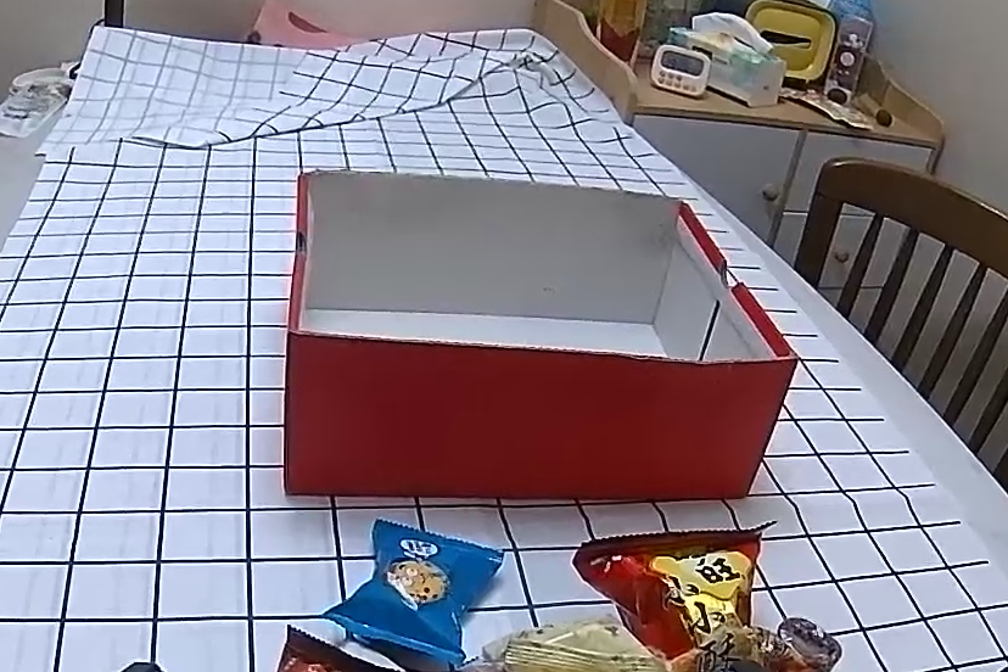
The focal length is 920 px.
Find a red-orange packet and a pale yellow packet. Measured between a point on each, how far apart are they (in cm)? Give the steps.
Red-orange packet: pixel (682, 589), depth ~ 40.1 cm
Pale yellow packet: pixel (584, 662), depth ~ 37.7 cm
Offset across the image ~ 5.5 cm
Depth offset = 40.1 - 37.7 = 2.4 cm
Total distance = sqrt(offset across the image**2 + depth offset**2) = sqrt(5.5**2 + 2.4**2) = 6.0 cm
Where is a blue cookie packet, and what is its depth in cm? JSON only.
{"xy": [416, 589], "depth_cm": 42.1}
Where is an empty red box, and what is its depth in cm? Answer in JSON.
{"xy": [530, 413], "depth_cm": 48.2}
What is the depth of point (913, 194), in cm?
107.5
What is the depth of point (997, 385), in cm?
107.4
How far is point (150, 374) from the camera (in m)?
0.58
